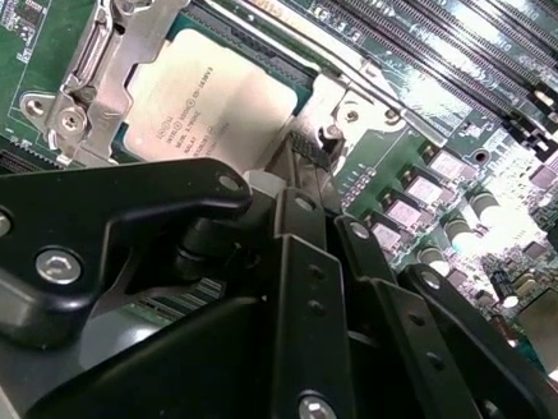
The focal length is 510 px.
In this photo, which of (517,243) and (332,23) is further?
(517,243)

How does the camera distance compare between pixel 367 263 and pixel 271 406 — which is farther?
pixel 367 263

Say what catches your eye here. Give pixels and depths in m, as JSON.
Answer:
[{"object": "cpu cover", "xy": [107, 50], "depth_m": 0.137}]

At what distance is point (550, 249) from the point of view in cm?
17.8

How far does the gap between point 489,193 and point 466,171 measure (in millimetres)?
12

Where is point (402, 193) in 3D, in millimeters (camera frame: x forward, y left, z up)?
(164, -40, 5)

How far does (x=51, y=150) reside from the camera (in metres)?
0.160

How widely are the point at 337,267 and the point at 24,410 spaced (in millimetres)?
58

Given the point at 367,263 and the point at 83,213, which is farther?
the point at 367,263

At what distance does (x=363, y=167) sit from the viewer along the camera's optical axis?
0.162 meters

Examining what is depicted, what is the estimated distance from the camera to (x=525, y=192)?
6.53 inches

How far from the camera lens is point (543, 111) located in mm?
144

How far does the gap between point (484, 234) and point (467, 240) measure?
0.012 m

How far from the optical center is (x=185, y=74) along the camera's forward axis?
13.9cm

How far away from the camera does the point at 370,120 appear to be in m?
0.150

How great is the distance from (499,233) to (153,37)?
128mm

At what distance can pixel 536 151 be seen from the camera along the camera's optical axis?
14.1 cm

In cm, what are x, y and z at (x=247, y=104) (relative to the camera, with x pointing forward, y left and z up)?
(14.2, 0.9, 3.0)
